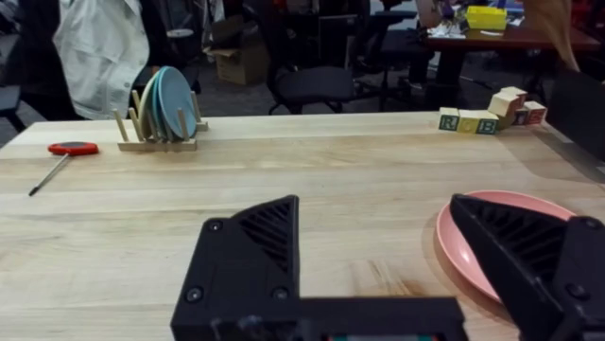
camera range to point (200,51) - 3.13 meters
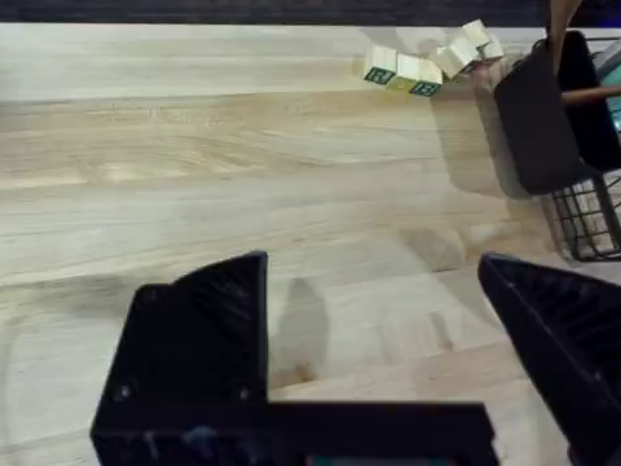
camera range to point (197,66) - 0.53 meters
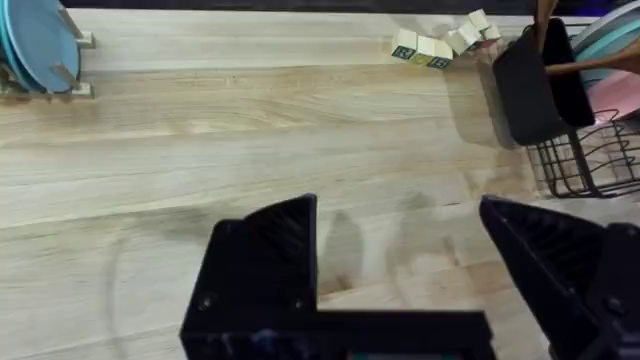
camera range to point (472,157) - 0.57 meters
